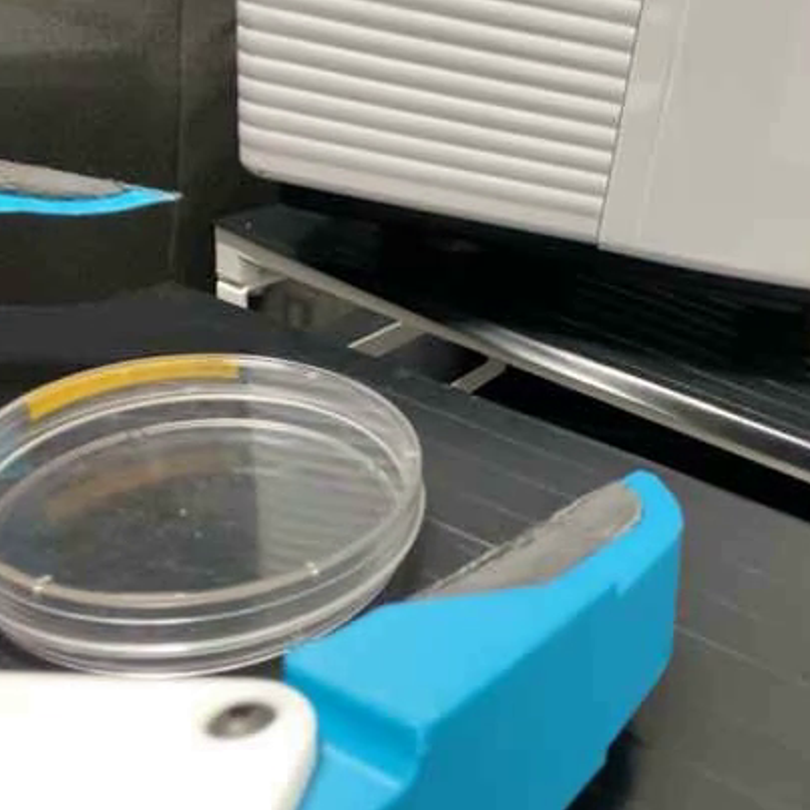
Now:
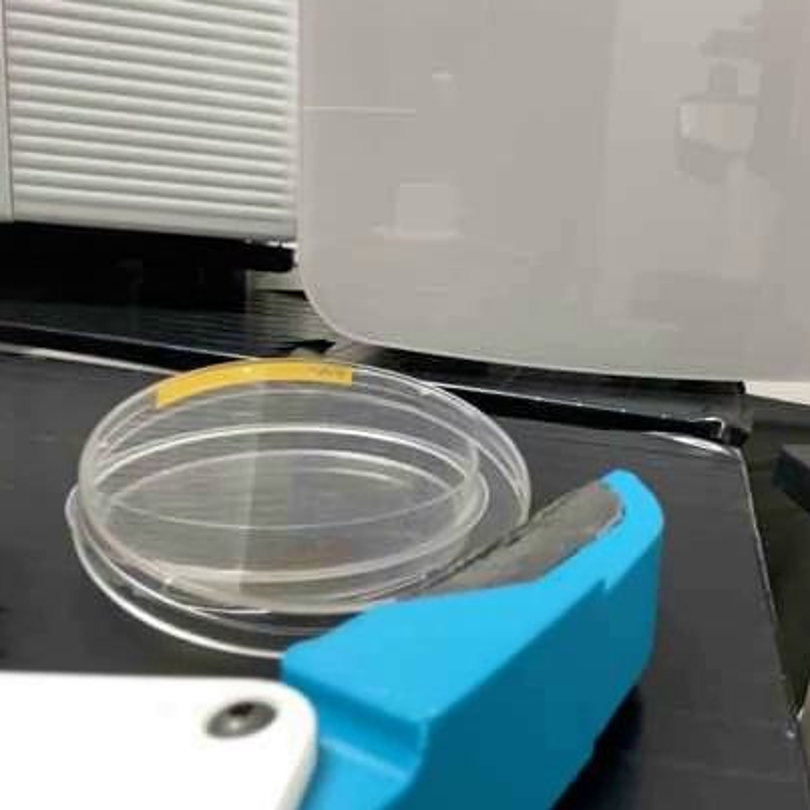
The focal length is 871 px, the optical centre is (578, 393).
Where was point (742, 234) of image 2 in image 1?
out of view
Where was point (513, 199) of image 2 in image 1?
out of view
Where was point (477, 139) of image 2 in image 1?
out of view
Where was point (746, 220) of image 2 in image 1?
out of view
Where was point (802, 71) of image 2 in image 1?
out of view
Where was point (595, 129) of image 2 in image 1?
out of view
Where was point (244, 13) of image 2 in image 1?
out of view
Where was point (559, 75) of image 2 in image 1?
out of view
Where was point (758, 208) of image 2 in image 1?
out of view
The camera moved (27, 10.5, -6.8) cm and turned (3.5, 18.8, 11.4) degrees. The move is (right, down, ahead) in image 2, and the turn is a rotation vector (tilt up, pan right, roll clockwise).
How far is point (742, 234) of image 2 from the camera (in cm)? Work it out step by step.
Match in image 1: out of view, so can't triangulate
Depth by eye ≈ 28.6 cm
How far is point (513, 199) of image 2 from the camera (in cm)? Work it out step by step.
Match in image 1: out of view, so can't triangulate
Depth by eye ≈ 28.5 cm
